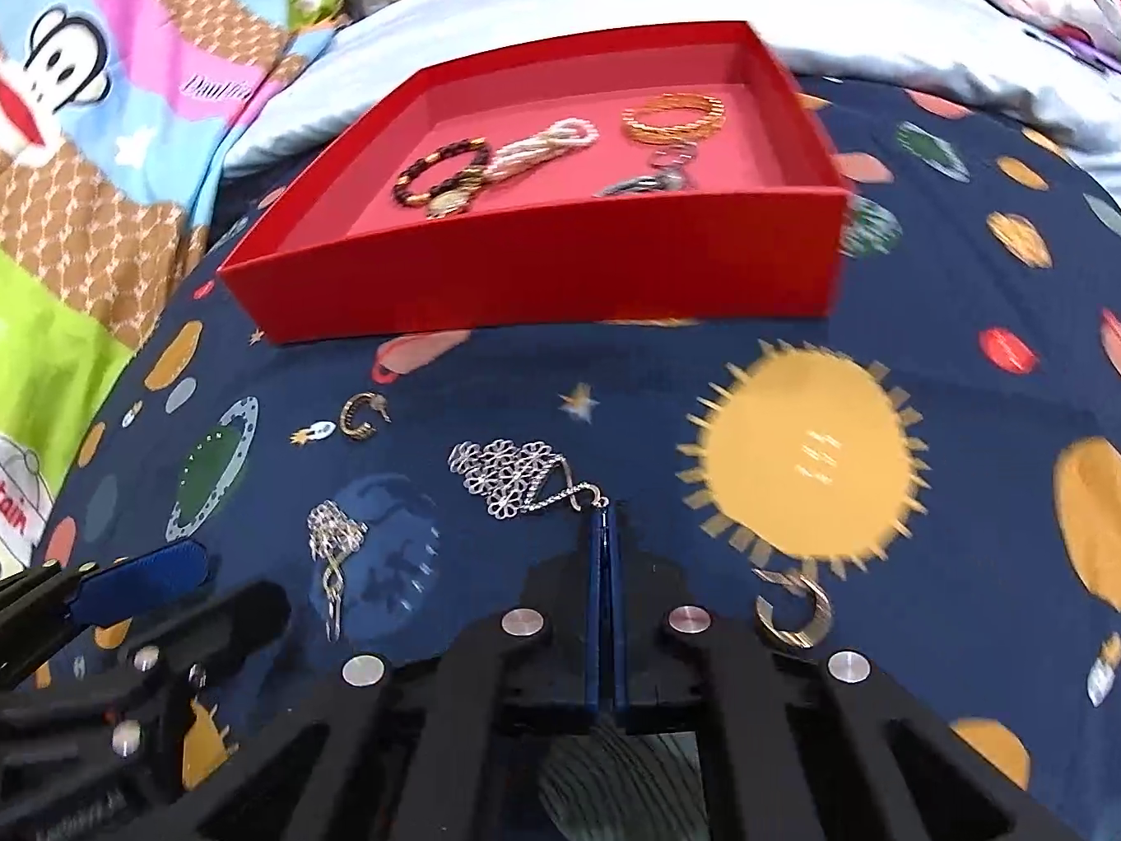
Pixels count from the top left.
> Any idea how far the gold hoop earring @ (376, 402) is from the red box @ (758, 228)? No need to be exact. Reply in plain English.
Estimated: 138 mm.
